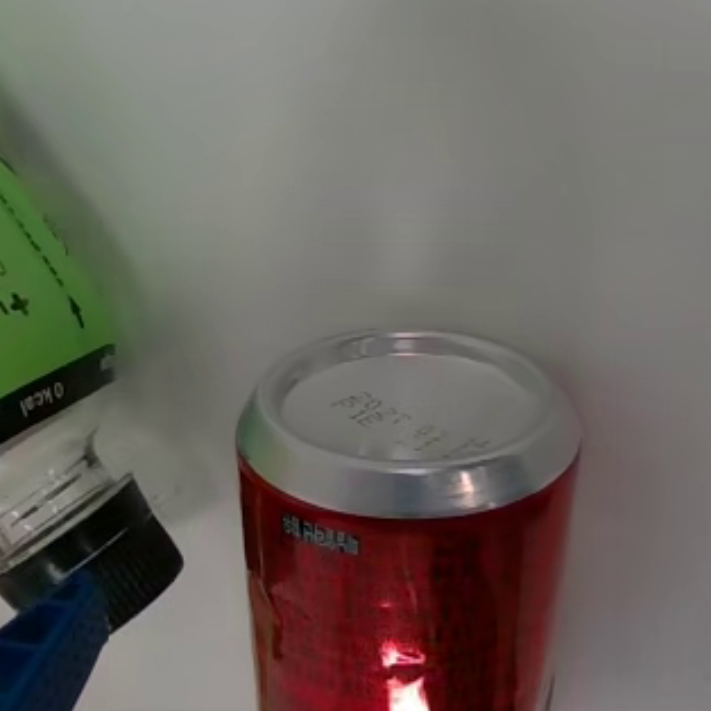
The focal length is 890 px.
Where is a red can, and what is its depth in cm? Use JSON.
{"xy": [406, 646], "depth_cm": 12.3}
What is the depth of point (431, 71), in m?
0.144
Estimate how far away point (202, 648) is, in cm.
22.3
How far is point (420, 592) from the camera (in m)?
0.120
